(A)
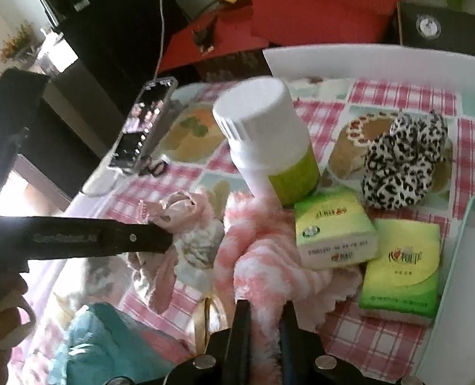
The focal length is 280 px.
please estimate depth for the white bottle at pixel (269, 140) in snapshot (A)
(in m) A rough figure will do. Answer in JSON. {"result_m": 0.17}
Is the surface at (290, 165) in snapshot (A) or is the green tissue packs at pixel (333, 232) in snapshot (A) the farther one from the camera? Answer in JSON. {"result": "surface at (290, 165) in snapshot (A)"}
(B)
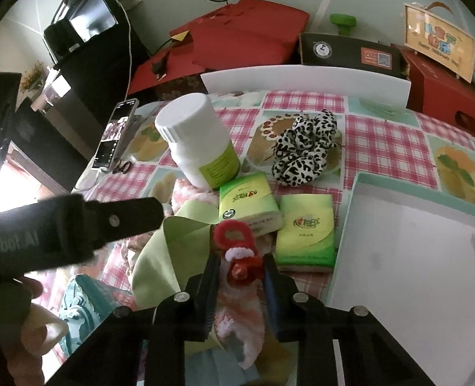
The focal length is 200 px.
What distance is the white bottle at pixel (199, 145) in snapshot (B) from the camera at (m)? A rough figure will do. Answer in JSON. {"result_m": 0.16}
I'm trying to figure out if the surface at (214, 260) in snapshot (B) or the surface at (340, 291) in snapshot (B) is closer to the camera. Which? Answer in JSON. {"result": "surface at (214, 260) in snapshot (B)"}
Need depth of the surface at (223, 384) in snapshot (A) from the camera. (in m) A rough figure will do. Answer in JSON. {"result_m": 0.07}
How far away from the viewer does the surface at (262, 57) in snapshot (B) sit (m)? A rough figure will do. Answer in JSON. {"result_m": 0.30}
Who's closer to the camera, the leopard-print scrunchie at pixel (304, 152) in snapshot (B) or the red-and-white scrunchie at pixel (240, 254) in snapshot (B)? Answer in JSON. {"result": "red-and-white scrunchie"}
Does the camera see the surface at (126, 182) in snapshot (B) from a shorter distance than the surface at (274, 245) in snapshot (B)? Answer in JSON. {"result": false}
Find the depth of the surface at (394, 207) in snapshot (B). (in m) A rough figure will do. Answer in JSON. {"result_m": 0.15}
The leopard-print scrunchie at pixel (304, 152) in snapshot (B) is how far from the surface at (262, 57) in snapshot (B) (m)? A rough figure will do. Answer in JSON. {"result_m": 0.23}
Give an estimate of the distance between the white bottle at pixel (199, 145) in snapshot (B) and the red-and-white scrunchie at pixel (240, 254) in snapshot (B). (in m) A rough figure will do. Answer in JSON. {"result_m": 0.09}
